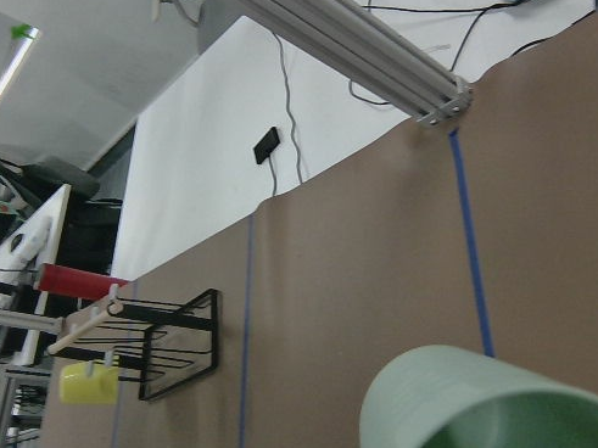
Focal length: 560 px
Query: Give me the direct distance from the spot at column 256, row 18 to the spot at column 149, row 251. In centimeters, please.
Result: 87.3
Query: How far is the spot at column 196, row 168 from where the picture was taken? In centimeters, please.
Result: 126.3
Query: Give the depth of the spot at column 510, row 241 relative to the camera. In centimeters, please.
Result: 52.5
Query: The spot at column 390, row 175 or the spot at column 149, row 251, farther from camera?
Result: spot at column 149, row 251
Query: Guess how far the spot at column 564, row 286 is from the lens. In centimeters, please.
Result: 48.0
